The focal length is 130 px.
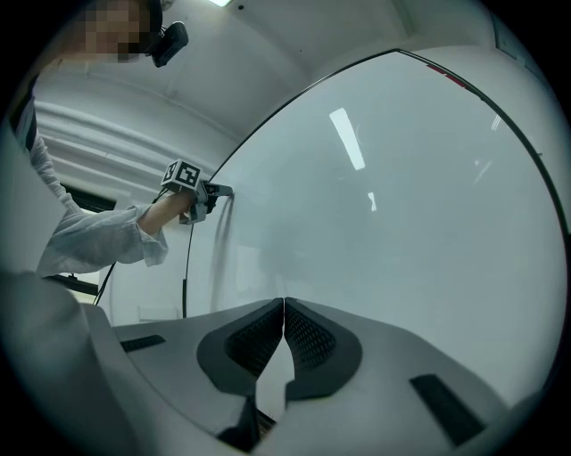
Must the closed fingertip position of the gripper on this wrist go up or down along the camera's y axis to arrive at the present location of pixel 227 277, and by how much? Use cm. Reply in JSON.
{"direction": "down", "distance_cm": 7.4}

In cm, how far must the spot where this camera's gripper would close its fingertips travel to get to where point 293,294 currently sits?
10.3

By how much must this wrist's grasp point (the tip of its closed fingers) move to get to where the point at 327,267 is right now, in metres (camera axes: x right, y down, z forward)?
(0.064, -0.002, 0.066)

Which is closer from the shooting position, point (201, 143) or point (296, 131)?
point (296, 131)

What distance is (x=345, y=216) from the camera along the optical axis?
172 mm

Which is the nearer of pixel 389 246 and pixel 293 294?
pixel 389 246

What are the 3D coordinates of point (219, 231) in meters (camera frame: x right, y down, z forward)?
(-0.227, 0.005, 0.436)

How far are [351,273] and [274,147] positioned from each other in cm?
35.3

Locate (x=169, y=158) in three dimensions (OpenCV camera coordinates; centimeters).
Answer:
(-94.3, -57.4, 81.9)

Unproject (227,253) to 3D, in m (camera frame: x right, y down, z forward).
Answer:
(-0.160, 0.067, 0.358)

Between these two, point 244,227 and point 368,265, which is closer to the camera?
point 368,265

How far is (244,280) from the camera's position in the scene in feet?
0.92

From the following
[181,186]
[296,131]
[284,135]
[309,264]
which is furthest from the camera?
[284,135]

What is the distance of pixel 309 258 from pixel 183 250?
1.43 meters

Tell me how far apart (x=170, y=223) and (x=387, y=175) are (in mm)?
1604

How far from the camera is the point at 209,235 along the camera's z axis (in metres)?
0.50

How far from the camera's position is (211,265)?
426 millimetres

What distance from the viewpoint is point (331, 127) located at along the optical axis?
0.22m

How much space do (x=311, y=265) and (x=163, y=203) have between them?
0.36m

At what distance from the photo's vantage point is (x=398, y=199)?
0.433 ft

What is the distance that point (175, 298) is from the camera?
964 mm

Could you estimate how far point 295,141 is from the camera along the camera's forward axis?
28.1 cm

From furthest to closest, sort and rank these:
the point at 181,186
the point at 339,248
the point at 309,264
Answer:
1. the point at 181,186
2. the point at 309,264
3. the point at 339,248

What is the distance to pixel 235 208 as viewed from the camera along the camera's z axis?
385 millimetres

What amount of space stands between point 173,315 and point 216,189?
1339 mm

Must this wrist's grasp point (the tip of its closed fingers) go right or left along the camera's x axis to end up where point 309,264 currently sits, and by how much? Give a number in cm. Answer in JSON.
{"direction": "right", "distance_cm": 4.1}

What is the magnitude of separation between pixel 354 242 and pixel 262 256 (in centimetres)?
17.0
